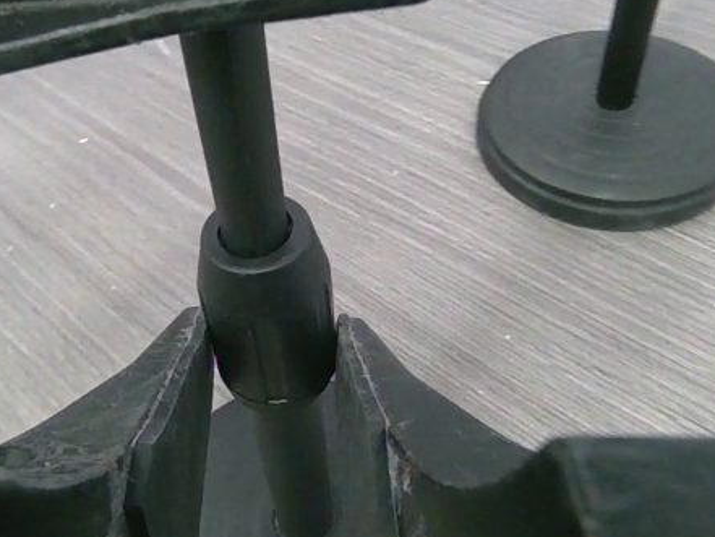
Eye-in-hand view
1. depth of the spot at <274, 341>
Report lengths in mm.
122mm
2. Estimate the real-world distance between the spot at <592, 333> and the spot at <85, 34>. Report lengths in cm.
24cm
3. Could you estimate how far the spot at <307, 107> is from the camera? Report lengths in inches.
14in
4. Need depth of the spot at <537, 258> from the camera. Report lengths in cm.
29cm
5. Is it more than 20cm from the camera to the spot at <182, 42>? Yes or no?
No
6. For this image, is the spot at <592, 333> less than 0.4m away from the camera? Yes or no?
Yes
